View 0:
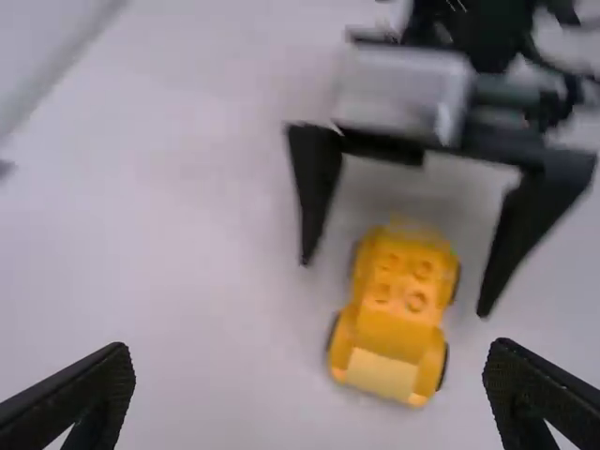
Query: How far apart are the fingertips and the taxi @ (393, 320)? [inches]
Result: That's about 3 inches.
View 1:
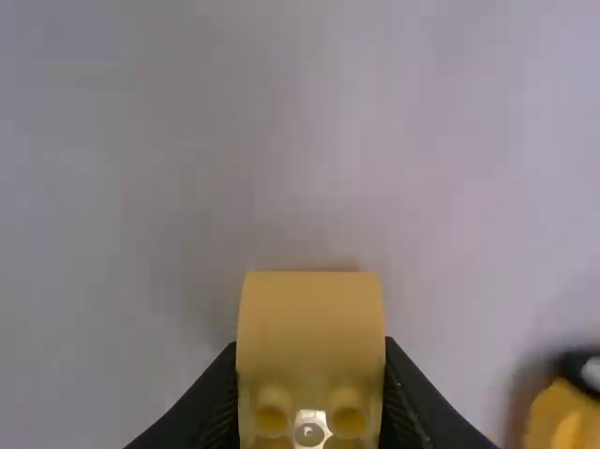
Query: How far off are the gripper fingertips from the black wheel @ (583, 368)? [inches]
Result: Approximately 4 inches.
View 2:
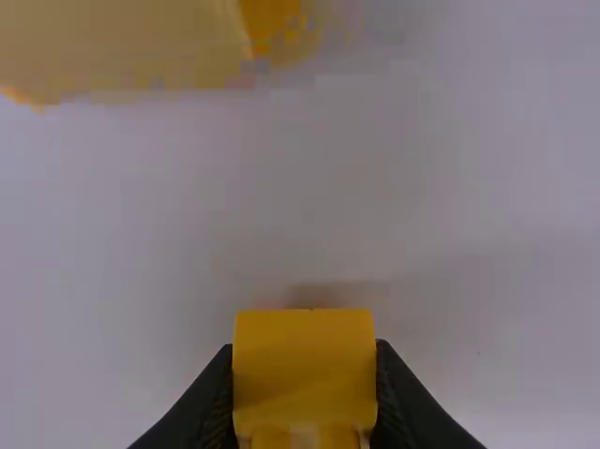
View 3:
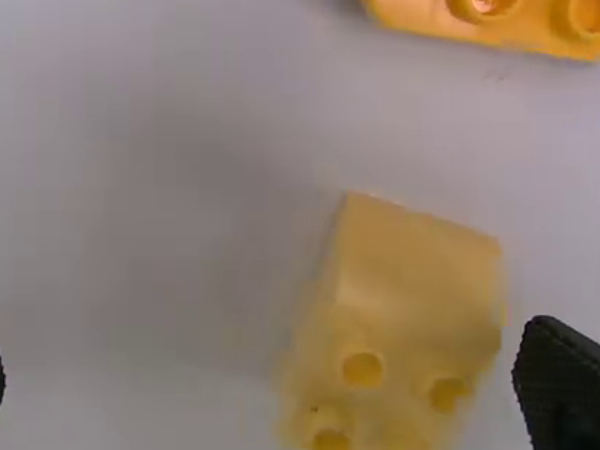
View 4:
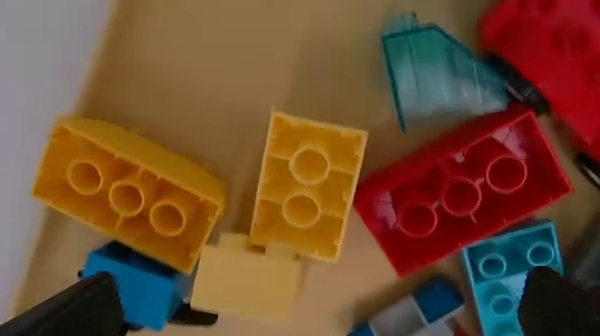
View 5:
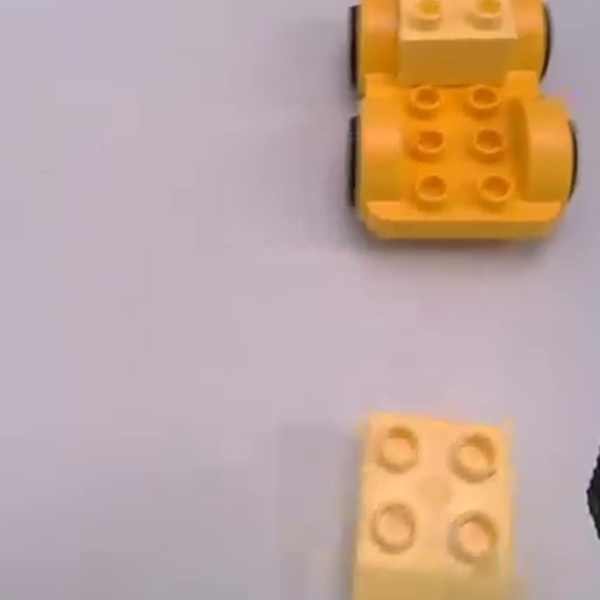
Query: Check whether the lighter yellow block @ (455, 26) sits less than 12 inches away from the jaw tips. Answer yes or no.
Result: yes
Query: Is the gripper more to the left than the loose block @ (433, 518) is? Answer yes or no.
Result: yes
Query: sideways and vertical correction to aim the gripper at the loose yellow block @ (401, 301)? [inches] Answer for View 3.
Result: You'd go 1 inch to the right and 0 inches up.
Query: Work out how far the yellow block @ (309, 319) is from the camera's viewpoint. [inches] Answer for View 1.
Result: Maybe 3 inches.
